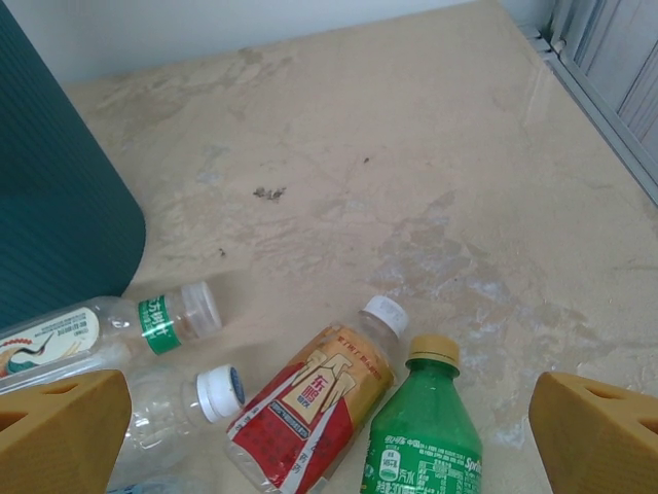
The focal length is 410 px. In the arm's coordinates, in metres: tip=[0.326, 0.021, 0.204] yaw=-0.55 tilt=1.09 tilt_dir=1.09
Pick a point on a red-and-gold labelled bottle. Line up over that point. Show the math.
Red-and-gold labelled bottle: pixel (309, 413)
Where the gripper would land: (366, 468)
Error right in the image ≈ -0.028 m
Error up in the image ≈ 0.025 m
Image right, in the arm's axes = (cos(yaw), sin(yaw)) = (cos(-0.55), sin(-0.55)) = (0.853, -0.523)
Image up, in the arm's axes = (-sin(yaw), cos(yaw)) = (0.523, 0.853)
Move = error right × image right + error up × image up = -0.028 × (0.853, -0.523) + 0.025 × (0.523, 0.853) = (-0.011, 0.036) m
Goal = tip + move = (0.326, 0.021) + (-0.011, 0.036) = (0.315, 0.057) m
Length of the move = √((-0.011)² + 0.036²) = 0.038 m
Lined up to begin with (within 0.02 m)? 0.038 ≥ 0.02, so no
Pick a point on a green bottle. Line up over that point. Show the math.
Green bottle: pixel (424, 437)
Where the gripper would land: (366, 468)
Error right in the image ≈ 0.030 m
Error up in the image ≈ 0.012 m
Image right, in the arm's axes = (cos(yaw), sin(yaw)) = (cos(-0.55), sin(-0.55)) = (0.853, -0.523)
Image up, in the arm's axes = (-sin(yaw), cos(yaw)) = (0.523, 0.853)
Move = error right × image right + error up × image up = 0.030 × (0.853, -0.523) + 0.012 × (0.523, 0.853) = (0.032, -0.005) m
Goal = tip + move = (0.326, 0.021) + (0.032, -0.005) = (0.358, 0.016) m
Length of the move = √(0.032² + (-0.005)²) = 0.032 m
Lined up to begin with (within 0.02 m)? 0.032 ≥ 0.02, so no
